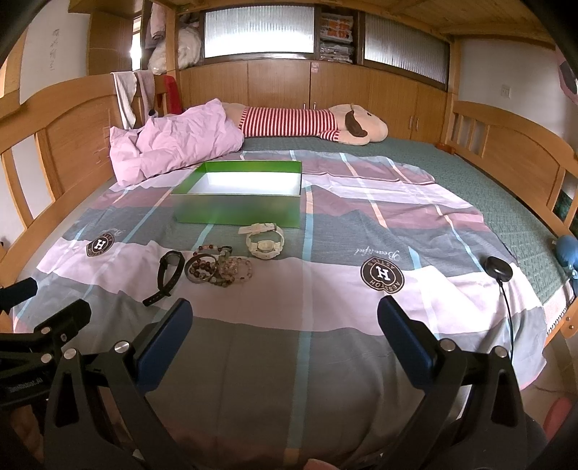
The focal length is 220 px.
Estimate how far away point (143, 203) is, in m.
0.536
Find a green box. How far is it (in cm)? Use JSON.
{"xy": [231, 196], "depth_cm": 40.7}
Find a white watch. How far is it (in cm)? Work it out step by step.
Pixel: (266, 248)
Edges: (246, 245), (283, 235)
Apparent span = sqrt((283 - 246)^2 + (245 - 235)^2) = 38 px
Actual span ≈ 6.4 cm
Distance from the camera = focal length * actual span / apparent span = 220 * 6.4 / 38 = 37.1 cm
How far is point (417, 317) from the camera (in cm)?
27.1
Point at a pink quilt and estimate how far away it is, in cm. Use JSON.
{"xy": [167, 144], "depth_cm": 68.4}
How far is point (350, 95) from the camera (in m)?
1.168
